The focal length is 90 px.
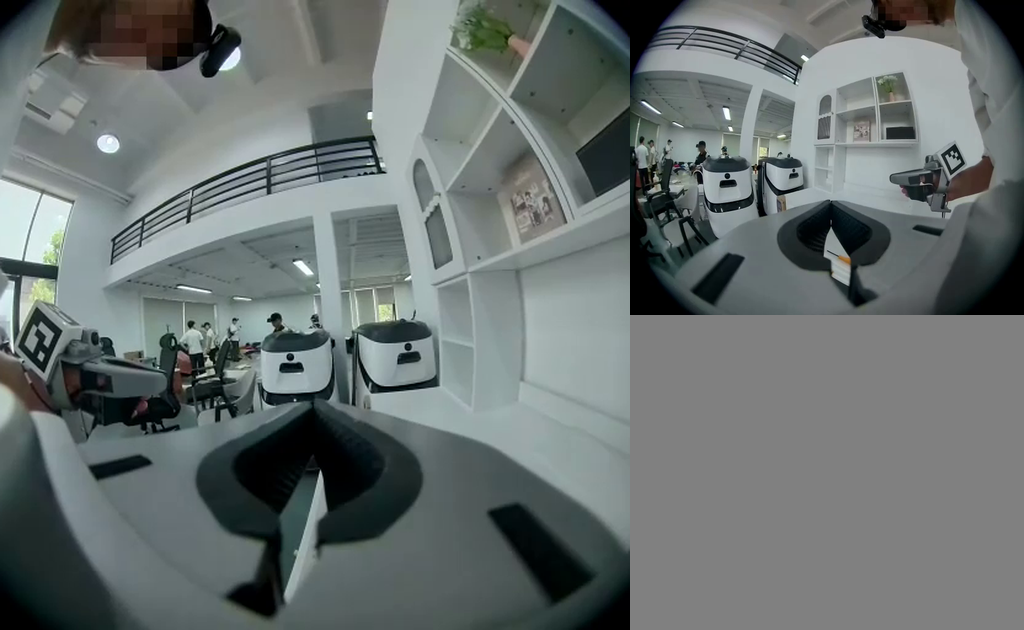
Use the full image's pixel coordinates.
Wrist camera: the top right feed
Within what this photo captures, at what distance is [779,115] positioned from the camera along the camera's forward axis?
2.915 metres

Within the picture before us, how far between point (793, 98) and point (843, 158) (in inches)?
72.28

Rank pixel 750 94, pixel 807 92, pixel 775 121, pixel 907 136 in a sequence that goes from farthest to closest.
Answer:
1. pixel 775 121
2. pixel 807 92
3. pixel 750 94
4. pixel 907 136

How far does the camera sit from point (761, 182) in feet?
3.720

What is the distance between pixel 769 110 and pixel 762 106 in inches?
17.15

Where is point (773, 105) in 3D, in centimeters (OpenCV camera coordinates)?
(-155.9, -142.6, 223.1)

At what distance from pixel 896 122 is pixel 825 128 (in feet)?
2.357

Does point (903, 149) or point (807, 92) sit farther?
point (807, 92)

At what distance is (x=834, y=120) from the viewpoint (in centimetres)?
88.7

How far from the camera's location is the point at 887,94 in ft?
2.151

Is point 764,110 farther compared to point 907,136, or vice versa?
point 764,110

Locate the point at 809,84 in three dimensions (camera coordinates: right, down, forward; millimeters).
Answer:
(-379, -1477, 1615)

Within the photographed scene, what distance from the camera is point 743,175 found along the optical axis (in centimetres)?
72.0

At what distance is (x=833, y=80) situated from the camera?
4.017 feet

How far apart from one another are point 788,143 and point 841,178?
5483mm

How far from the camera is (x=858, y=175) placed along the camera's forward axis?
38.16 inches

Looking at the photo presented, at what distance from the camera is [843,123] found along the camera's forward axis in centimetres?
100.2

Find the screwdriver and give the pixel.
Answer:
(842, 258)
